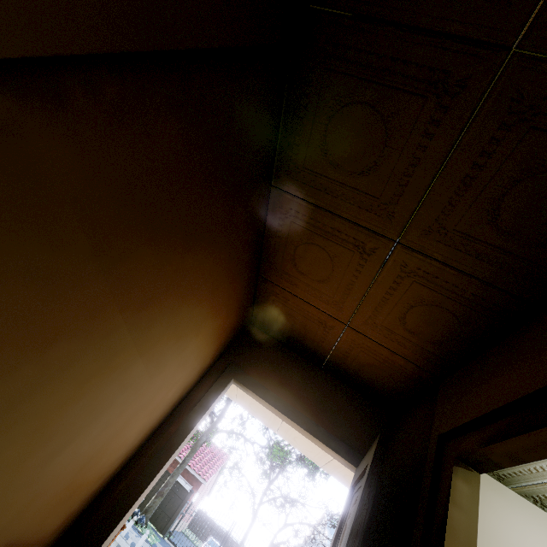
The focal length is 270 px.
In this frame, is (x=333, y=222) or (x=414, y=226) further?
(x=333, y=222)

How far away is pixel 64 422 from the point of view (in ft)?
4.59

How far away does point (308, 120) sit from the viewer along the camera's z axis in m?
1.67

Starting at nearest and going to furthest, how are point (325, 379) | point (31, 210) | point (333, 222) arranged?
point (31, 210)
point (333, 222)
point (325, 379)

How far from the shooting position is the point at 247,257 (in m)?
2.37

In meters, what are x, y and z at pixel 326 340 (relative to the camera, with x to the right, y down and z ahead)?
(0.54, 0.69, 2.82)

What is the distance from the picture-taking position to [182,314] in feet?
6.20

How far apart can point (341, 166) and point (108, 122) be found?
1287 mm

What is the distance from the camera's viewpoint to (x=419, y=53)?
4.07 ft

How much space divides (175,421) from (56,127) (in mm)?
2580

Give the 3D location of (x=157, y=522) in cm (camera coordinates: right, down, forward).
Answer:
(-723, 1556, 1708)

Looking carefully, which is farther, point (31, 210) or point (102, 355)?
point (102, 355)

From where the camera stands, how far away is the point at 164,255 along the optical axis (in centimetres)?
144

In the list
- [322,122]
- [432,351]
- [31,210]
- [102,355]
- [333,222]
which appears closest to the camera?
[31,210]

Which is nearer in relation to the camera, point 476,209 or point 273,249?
point 476,209

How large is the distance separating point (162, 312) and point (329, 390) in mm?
2123

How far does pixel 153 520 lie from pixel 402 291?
23123mm

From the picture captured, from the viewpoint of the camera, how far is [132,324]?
149cm

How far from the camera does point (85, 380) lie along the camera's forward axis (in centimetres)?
138

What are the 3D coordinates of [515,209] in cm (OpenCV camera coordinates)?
(122, -32, 137)

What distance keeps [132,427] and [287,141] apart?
2367 millimetres

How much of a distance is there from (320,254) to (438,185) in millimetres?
941

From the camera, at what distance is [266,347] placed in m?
3.25
